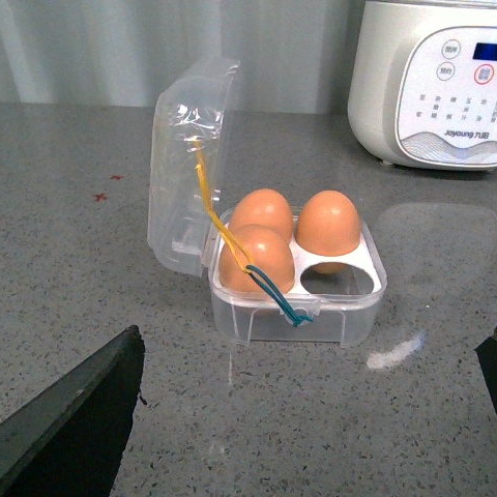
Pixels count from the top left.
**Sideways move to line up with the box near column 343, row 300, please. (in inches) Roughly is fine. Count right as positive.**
1

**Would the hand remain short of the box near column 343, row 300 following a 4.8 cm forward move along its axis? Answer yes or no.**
Yes.

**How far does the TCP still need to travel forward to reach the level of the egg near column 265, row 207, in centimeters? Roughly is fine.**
16

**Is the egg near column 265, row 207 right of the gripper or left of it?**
left

